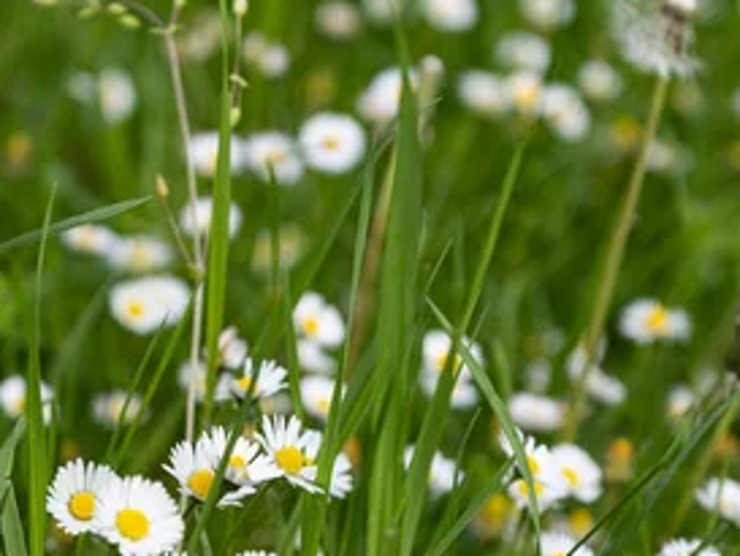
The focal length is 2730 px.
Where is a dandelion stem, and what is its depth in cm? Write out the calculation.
Position in the image: (613, 261)
Edge pixels: (565, 440), (665, 77)
Span in the image = sqrt((665 - 565)**2 + (440 - 77)**2) = 377 px
Actual span ~ 11.0 cm
Distance = focal length * actual span / span in the image = 2730 * 11.0 / 377 = 79.7 cm
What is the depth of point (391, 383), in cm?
60.6
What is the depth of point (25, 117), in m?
0.987
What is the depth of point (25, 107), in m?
0.988
